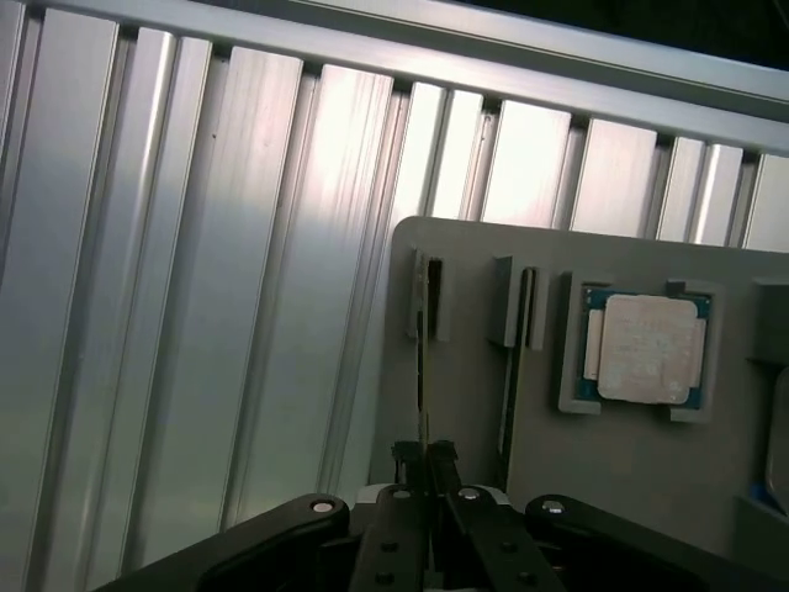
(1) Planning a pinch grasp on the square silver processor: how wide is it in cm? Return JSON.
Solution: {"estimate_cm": 4.1}
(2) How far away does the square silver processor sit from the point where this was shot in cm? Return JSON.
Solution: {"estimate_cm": 19.6}
